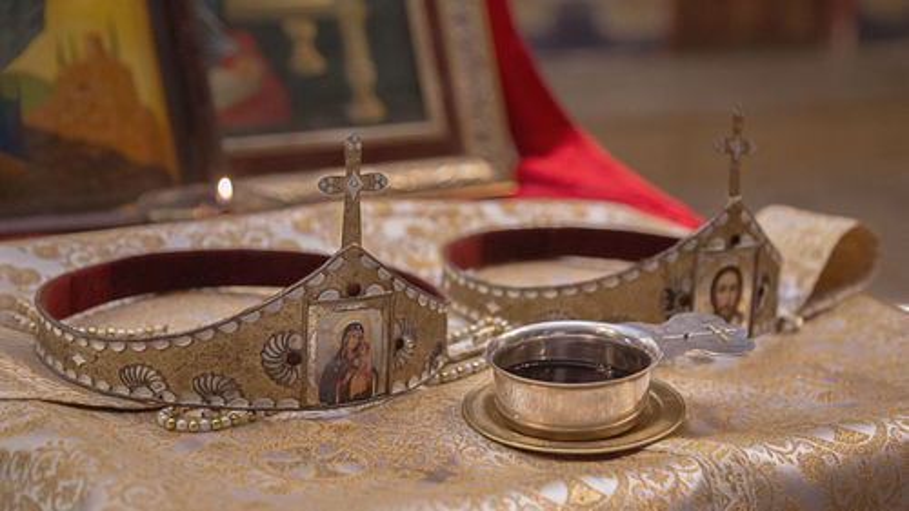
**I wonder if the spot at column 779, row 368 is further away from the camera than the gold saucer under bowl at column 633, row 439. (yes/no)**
yes

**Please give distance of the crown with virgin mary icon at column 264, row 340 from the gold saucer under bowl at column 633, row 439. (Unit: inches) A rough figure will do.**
approximately 7 inches

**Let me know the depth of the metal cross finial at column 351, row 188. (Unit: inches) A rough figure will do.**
approximately 31 inches

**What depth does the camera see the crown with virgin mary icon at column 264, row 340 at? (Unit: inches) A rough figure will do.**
approximately 31 inches

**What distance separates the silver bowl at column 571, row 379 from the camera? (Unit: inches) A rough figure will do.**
approximately 32 inches

